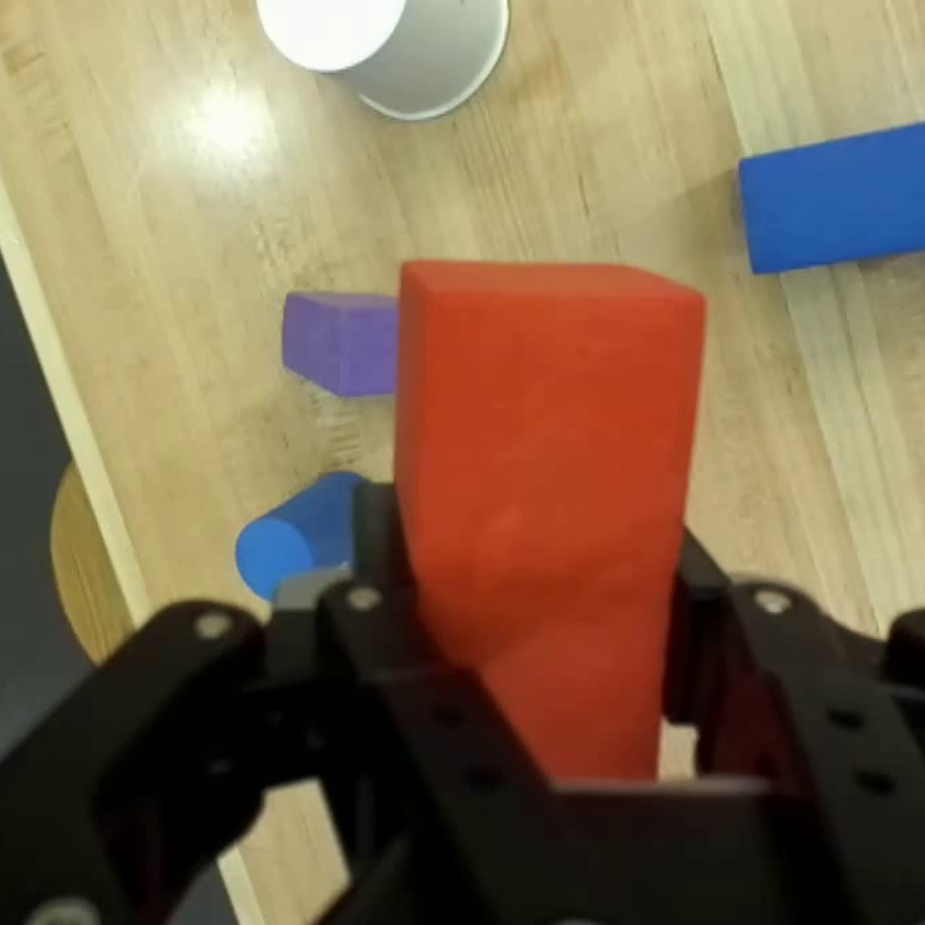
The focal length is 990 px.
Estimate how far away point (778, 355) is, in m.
0.383
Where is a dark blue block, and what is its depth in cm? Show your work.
Location: (913, 188)
Opposite edges: (879, 132), (897, 252)
Size in pixels = sqrt((897 - 879)^2 + (252 - 132)^2) = 121 px
Real size ≈ 3.6 cm
Depth = focal length * real size / size in pixels = 990 * 3.6 / 121 = 29.5 cm
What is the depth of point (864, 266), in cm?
36.5
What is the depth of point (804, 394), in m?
0.383
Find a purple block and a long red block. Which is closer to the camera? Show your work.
Purple block: at (337, 326), depth ≈ 40.5 cm
Long red block: at (548, 363), depth ≈ 12.6 cm
Depths: 12.6 < 40.5
Closer: long red block
